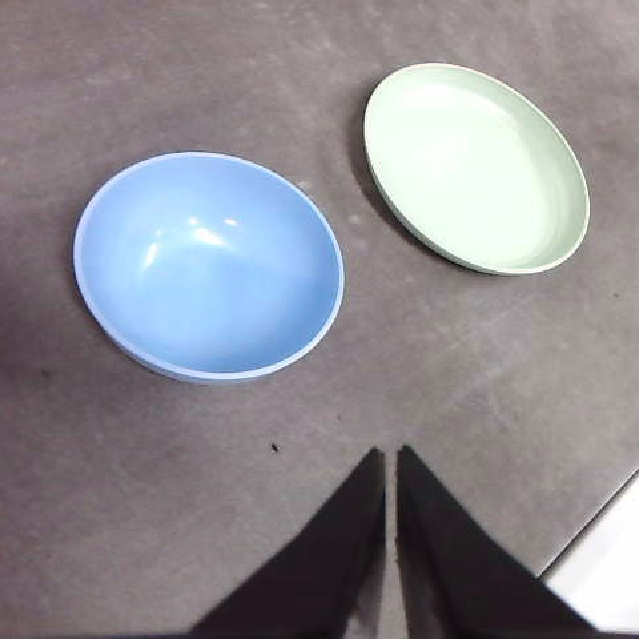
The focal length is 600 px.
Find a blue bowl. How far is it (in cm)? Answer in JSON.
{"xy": [209, 265], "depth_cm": 36.4}
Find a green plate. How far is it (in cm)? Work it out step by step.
Location: (475, 169)
Endpoints: (385, 79), (564, 258)
Size in pixels = √((564 − 385)² + (258 − 79)²) = 253 px
Physical size ≈ 19.8 cm
Distance from the camera = focal length × physical size ÷ size in pixels = 600 × 19.8 ÷ 253 = 47.0 cm
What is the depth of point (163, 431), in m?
0.323
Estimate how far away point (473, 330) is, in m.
0.432
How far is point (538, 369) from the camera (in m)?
0.440
